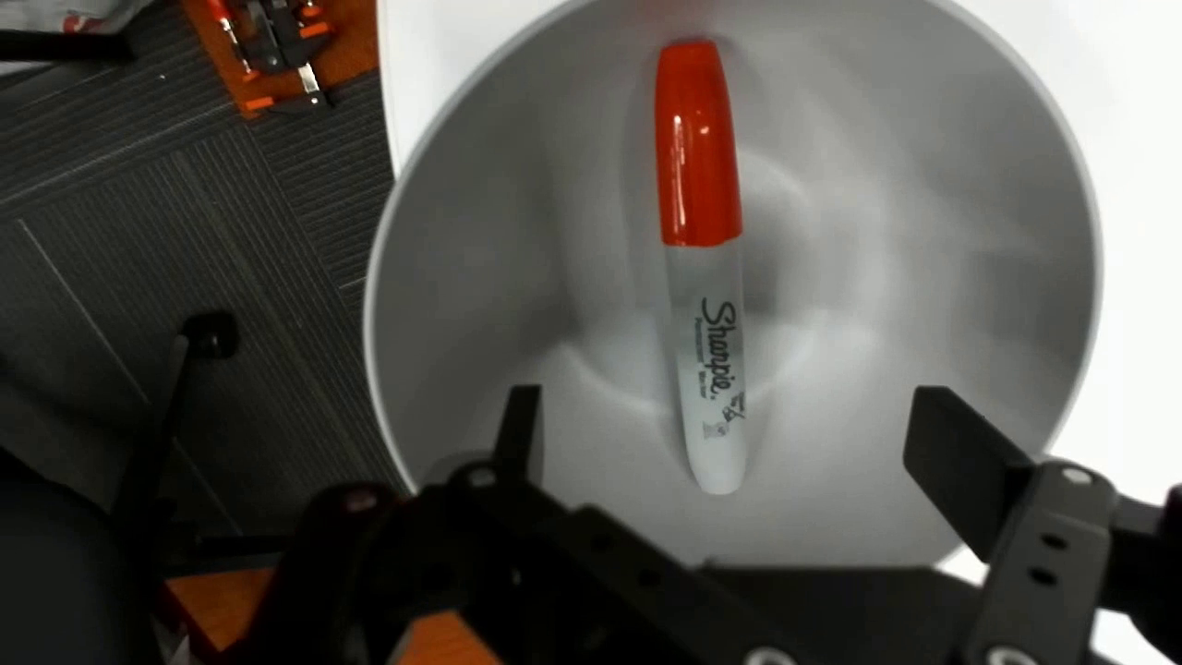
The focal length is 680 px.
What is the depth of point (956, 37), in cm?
13.9
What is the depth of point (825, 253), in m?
0.21
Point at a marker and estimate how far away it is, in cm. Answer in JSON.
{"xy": [695, 130], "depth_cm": 17.2}
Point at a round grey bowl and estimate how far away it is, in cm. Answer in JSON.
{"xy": [921, 241], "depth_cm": 19.5}
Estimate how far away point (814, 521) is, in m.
0.21
